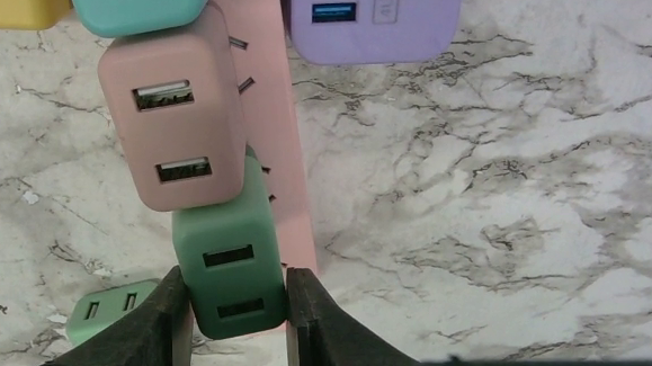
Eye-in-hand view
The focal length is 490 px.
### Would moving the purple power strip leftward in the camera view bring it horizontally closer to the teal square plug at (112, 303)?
yes

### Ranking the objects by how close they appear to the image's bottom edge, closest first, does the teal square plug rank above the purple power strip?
yes

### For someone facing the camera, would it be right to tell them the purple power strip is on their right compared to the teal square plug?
no

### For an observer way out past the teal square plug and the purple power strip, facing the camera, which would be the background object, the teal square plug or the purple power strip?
the purple power strip

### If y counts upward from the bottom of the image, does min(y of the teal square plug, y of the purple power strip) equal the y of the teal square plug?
yes

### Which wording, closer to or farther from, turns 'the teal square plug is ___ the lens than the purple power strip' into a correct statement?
farther from

